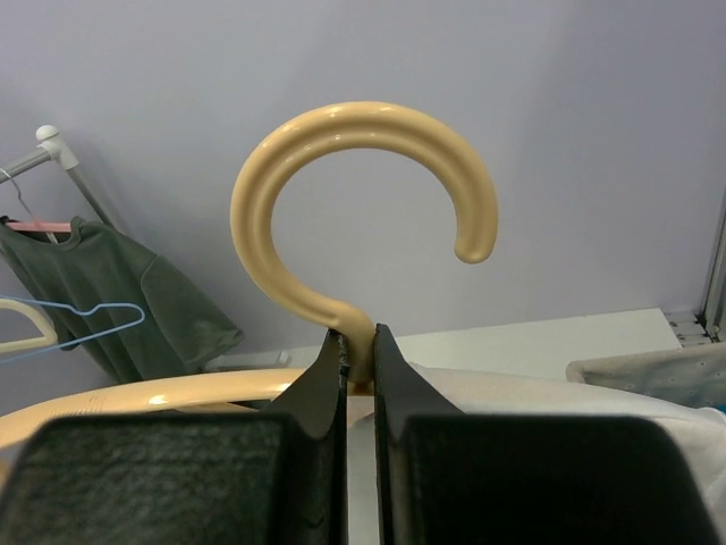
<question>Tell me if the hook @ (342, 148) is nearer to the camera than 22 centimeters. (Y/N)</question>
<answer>Y</answer>
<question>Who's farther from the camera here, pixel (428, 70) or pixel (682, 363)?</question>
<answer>pixel (428, 70)</answer>
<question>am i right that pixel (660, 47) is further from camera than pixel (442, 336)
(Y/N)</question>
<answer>N</answer>
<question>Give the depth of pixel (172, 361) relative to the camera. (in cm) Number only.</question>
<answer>66</answer>
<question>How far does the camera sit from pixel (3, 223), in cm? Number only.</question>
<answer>67</answer>
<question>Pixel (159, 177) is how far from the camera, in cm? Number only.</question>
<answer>71</answer>
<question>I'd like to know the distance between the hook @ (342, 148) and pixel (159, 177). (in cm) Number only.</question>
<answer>71</answer>
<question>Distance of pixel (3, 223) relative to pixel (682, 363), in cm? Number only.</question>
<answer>92</answer>
